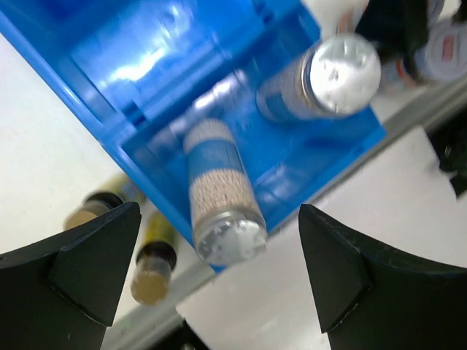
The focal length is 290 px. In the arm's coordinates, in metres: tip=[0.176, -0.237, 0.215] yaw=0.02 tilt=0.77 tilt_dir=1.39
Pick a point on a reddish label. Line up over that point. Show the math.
Reddish label: pixel (448, 43)
Spot straight below the gripper: (201, 182)
Gap right in the picture ≈ 0.242 m
Gap up in the picture ≈ 0.129 m
Picture right, in the arm's axes = (cos(yaw), sin(yaw)) = (cos(0.02), sin(0.02)) = (1.000, 0.020)
Picture up, in the arm's axes = (-sin(yaw), cos(yaw)) = (-0.020, 1.000)
Move = gap right * picture right + gap up * picture up = 0.242 * (1.000, 0.020) + 0.129 * (-0.020, 1.000) = (0.239, 0.134) m
New position = tip + move = (0.176, -0.237) + (0.239, 0.134) = (0.415, -0.103) m
Distance to move = sqrt(0.239^2 + 0.134^2) = 0.274 m
Lined up to begin with (within 0.02 m)? 0.274 >= 0.02, so no
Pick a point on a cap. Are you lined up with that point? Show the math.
Cap: pixel (343, 76)
Spot straight below the gripper: (201, 182)
Gap right in the picture ≈ 0.100 m
Gap up in the picture ≈ 0.082 m
Picture right, in the arm's axes = (cos(yaw), sin(yaw)) = (cos(0.02), sin(0.02)) = (1.000, 0.020)
Picture up, in the arm's axes = (-sin(yaw), cos(yaw)) = (-0.020, 1.000)
Move = gap right * picture right + gap up * picture up = 0.100 * (1.000, 0.020) + 0.082 * (-0.020, 1.000) = (0.098, 0.084) m
New position = tip + move = (0.176, -0.237) + (0.098, 0.084) = (0.274, -0.153) m
Distance to move = sqrt(0.098^2 + 0.084^2) = 0.129 m
Lined up (within 0.02 m)? 0.129 >= 0.02, so no
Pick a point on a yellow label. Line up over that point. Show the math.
Yellow label: pixel (159, 230)
Spot straight below the gripper: (201, 182)
Gap right in the picture ≈ -0.039 m
Gap up in the picture ≈ -0.055 m
Picture right, in the arm's axes = (cos(yaw), sin(yaw)) = (cos(0.02), sin(0.02)) = (1.000, 0.020)
Picture up, in the arm's axes = (-sin(yaw), cos(yaw)) = (-0.020, 1.000)
Move = gap right * picture right + gap up * picture up = -0.039 * (1.000, 0.020) + (-0.055) * (-0.020, 1.000) = (-0.038, -0.056) m
New position = tip + move = (0.176, -0.237) + (-0.038, -0.056) = (0.138, -0.293) m
Distance to move = sqrt((-0.038)^2 + (-0.056)^2) = 0.068 m
Lined up to begin with (within 0.02 m)? 0.068 >= 0.02, so no
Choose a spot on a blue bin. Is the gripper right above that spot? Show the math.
Blue bin: pixel (128, 63)
Spot straight below the gripper: (201, 182)
Gap right in the picture ≈ -0.072 m
Gap up in the picture ≈ 0.120 m
Picture right, in the arm's axes = (cos(yaw), sin(yaw)) = (cos(0.02), sin(0.02)) = (1.000, 0.020)
Picture up, in the arm's axes = (-sin(yaw), cos(yaw)) = (-0.020, 1.000)
Move = gap right * picture right + gap up * picture up = -0.072 * (1.000, 0.020) + 0.120 * (-0.020, 1.000) = (-0.074, 0.119) m
New position = tip + move = (0.176, -0.237) + (-0.074, 0.119) = (0.102, -0.118) m
Distance to move = sqrt((-0.074)^2 + 0.119^2) = 0.140 m
Lined up (within 0.02 m)? 0.140 >= 0.02, so no
